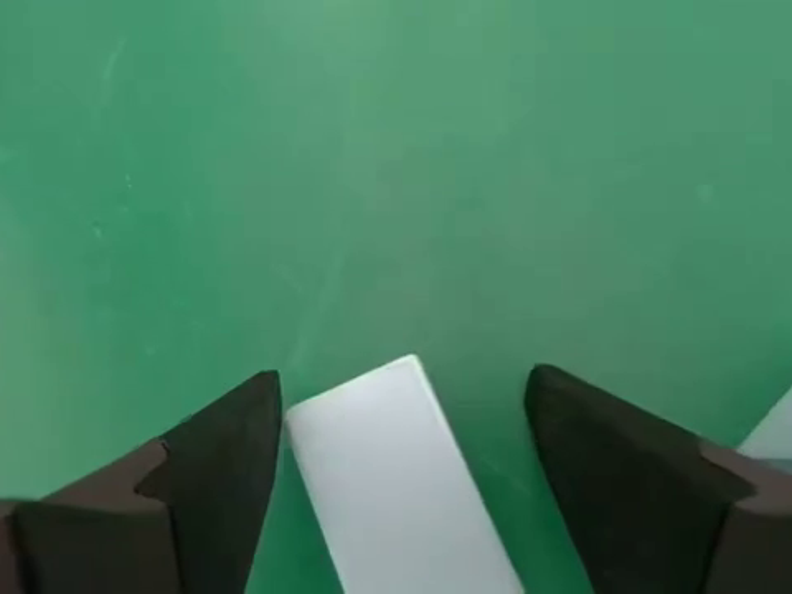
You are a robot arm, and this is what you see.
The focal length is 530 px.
(1) Compute the displacement from the fingertips to the pale mint block at (390, 485) in the end-effector frame. (Unit: cm)
Solution: 0.4 centimeters to the left / 0.9 centimeters down / 1.8 centimeters back
